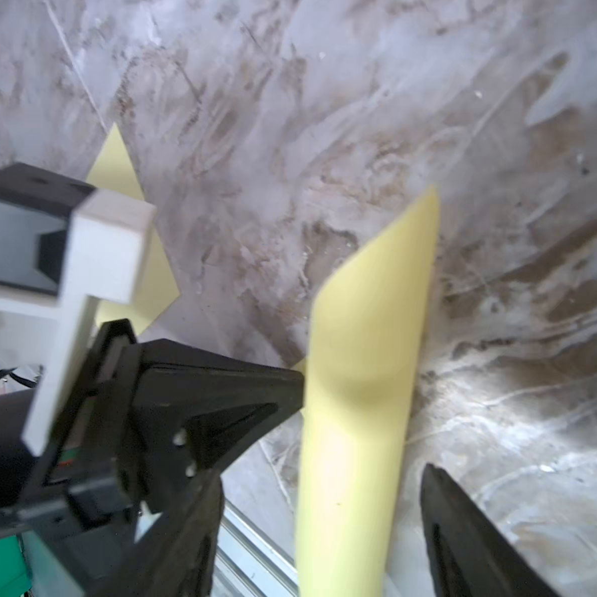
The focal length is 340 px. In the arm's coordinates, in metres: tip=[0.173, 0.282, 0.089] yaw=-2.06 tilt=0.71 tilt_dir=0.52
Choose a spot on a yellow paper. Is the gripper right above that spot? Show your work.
Yellow paper: at (344, 470)
Spot straight below the gripper: (392, 424)
Gap right in the picture ≈ -0.016 m
Gap up in the picture ≈ -0.019 m
Picture right, in the arm's axes = (cos(yaw), sin(yaw)) = (cos(-2.06), sin(-2.06)) = (-0.470, -0.883)
Picture up, in the arm's axes = (-sin(yaw), cos(yaw)) = (0.883, -0.470)
Move = gap right × picture right + gap up × picture up = -0.016 × (-0.470, -0.883) + (-0.019) × (0.883, -0.470) = (-0.009, 0.023) m
Target = tip + move = (0.173, 0.282) + (-0.009, 0.023) = (0.164, 0.305) m
Length of the move = √((-0.009)² + 0.023²) = 0.025 m
Lined up (within 0.02 m)? 0.025 ≥ 0.02, so no
